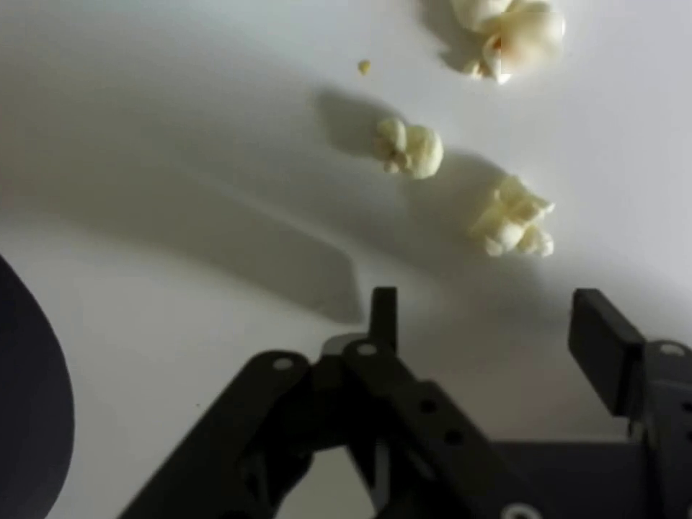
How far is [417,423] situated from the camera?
0.293 ft

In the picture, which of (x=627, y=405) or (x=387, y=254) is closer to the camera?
(x=627, y=405)

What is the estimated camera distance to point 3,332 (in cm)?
16.2

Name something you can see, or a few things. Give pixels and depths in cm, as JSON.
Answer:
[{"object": "topmost popcorn", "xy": [529, 36], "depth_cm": 14.1}]

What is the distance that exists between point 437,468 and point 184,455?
0.04 metres

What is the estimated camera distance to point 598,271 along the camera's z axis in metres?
0.17

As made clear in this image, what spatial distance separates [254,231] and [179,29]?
0.203 ft

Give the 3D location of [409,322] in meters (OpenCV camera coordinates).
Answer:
(0.021, 0.021, 0.174)

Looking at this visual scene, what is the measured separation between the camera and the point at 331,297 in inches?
6.82

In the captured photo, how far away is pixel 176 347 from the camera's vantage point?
0.18 metres

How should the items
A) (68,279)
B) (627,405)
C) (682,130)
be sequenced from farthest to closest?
(68,279)
(682,130)
(627,405)

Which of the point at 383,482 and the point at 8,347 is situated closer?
the point at 383,482

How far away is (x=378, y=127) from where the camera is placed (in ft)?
0.52

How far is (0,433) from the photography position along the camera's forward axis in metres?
0.15

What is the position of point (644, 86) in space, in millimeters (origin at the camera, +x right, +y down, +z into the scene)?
(90, -52, 153)

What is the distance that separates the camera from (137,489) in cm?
19.2

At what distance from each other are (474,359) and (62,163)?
0.472 ft

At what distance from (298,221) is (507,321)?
0.08 m
